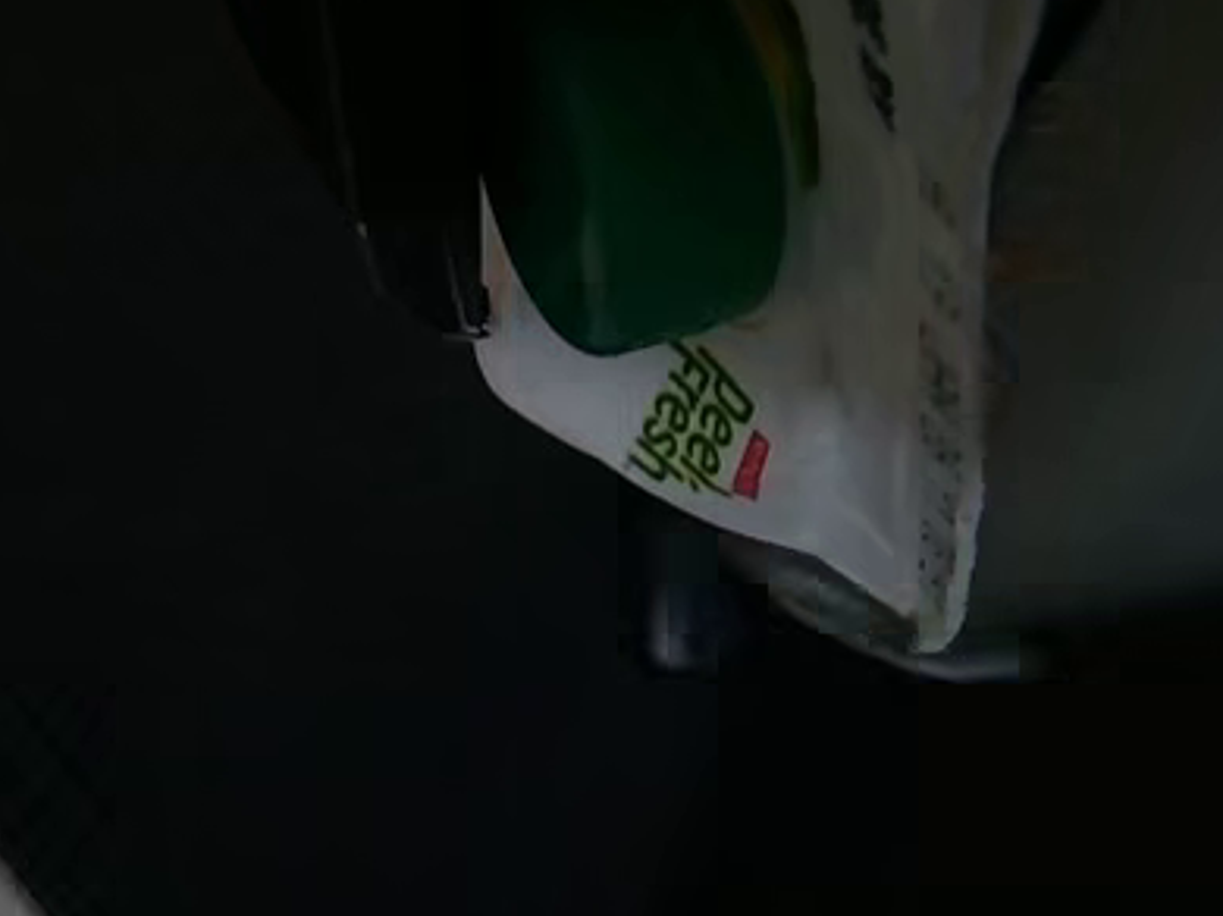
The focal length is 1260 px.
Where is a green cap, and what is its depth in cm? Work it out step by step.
Pixel: (650, 177)
Edge pixels: (484, 193), (769, 79)
Size in pixels = √((769 − 484)² + (193 − 79)²) = 307 px
True size ≈ 2.0 cm
Distance = focal length × true size ÷ size in pixels = 1260 × 2.0 ÷ 307 = 8.2 cm
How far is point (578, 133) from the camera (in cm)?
7.4
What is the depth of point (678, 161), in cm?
7.6
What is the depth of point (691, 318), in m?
0.084
